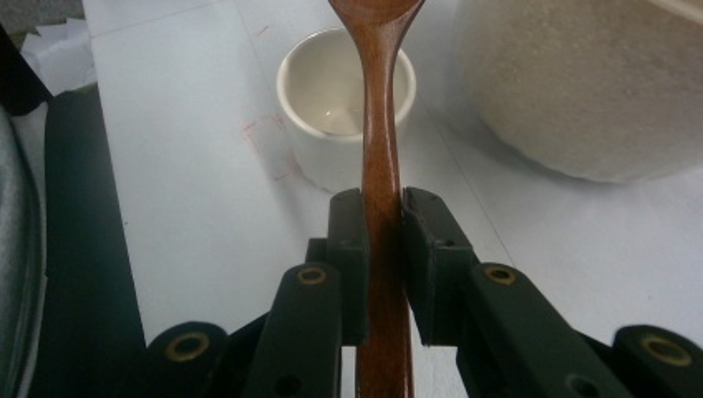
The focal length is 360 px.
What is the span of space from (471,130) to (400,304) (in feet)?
0.575

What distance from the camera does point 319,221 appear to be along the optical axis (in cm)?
21.2

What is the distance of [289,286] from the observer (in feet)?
0.216

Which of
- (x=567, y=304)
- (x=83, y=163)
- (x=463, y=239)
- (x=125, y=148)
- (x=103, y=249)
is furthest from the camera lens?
(x=83, y=163)

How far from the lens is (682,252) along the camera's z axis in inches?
8.12

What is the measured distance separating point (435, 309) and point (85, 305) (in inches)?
10.77

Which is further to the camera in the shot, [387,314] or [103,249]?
[103,249]

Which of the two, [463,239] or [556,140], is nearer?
[463,239]

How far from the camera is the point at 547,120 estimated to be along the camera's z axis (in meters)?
0.170

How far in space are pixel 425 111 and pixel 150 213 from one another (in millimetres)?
182

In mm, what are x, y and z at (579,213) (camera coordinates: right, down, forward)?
(137, 9, 214)

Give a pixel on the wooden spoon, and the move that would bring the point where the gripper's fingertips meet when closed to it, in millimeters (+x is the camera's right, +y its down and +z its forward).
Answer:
(380, 156), offset (-1, -17, -20)

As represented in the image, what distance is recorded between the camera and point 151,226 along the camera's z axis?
0.690 ft

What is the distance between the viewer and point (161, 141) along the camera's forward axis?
22.9 cm

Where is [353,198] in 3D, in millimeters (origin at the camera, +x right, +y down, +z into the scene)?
(1, 0, 92)

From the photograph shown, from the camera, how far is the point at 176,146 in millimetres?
228

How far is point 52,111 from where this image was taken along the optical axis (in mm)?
329

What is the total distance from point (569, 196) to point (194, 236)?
0.737 ft
